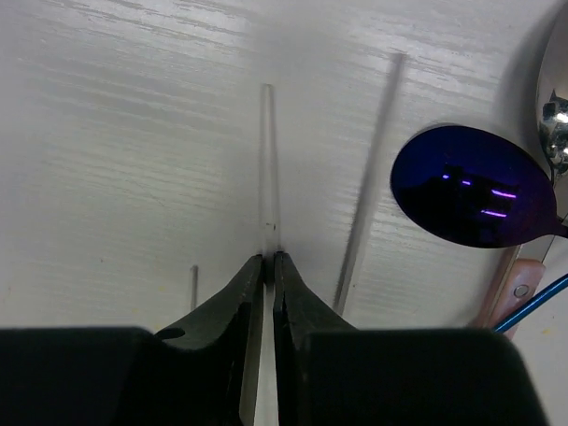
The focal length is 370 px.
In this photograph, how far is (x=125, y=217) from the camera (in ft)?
0.468

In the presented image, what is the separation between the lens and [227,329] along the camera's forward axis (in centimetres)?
7.5

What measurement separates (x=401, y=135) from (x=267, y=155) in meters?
0.048

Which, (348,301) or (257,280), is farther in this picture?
(348,301)

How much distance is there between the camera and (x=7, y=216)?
0.142m

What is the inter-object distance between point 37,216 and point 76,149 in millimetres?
33

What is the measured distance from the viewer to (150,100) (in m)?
0.126

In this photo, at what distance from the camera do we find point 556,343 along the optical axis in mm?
169

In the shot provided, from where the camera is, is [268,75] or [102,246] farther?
[102,246]

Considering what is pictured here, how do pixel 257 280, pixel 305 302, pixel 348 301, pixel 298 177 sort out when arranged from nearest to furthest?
1. pixel 305 302
2. pixel 257 280
3. pixel 298 177
4. pixel 348 301

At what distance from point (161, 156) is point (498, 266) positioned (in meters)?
0.141

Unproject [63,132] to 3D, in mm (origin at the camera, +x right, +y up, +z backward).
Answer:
(-78, 29, -129)

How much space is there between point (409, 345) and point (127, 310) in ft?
0.500

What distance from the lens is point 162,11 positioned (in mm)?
115

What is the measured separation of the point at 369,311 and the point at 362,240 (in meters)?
0.035

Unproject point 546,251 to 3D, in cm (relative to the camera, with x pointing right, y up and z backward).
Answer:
(10.2, -1.5, -14.2)

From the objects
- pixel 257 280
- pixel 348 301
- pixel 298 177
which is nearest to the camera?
pixel 257 280

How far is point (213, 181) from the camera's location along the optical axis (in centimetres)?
13.7

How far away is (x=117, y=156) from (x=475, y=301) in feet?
0.517

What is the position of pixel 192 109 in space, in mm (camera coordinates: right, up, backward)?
(-31, 36, -127)

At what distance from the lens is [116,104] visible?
0.126 meters

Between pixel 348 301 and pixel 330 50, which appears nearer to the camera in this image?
pixel 330 50

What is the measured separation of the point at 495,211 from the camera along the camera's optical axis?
129 mm
